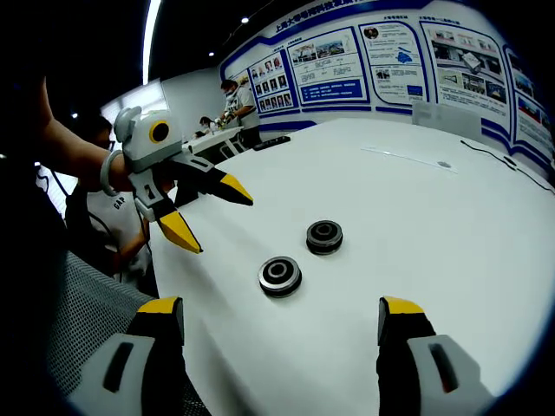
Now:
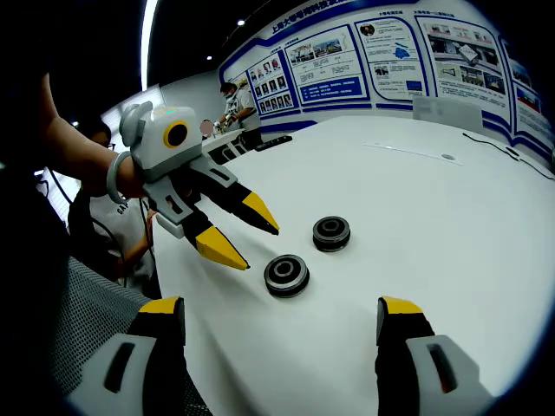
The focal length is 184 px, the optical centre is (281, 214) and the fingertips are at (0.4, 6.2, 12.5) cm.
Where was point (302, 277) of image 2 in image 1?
[295, 278]
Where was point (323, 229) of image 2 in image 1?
[317, 232]
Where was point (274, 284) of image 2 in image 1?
[267, 285]
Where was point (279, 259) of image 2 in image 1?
[273, 260]
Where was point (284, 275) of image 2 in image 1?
[278, 276]
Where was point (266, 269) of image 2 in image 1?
[260, 270]
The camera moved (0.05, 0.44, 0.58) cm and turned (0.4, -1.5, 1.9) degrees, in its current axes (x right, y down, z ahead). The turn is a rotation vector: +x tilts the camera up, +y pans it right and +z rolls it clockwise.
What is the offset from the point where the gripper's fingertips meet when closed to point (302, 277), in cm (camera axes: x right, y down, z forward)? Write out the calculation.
Match in image 1: (295, 278)
Lens distortion: small
Corrected for the turn = (295, 278) rotated by (-0.4, 1.5, -1.9) degrees = (302, 279)
Shift in y = 279 − 277 = 2 px, too small to triangulate
Estimated depth ≈ 15.5 cm
Right of the camera ≈ 1.9 cm
Down from the camera ≈ 5.6 cm
Offset = (right, down, depth) − fingertips = (1.9, 5.6, 15.5) − (0.4, 6.2, 12.5) = (1.5, -0.6, 3.0) cm
Between the fingers? no
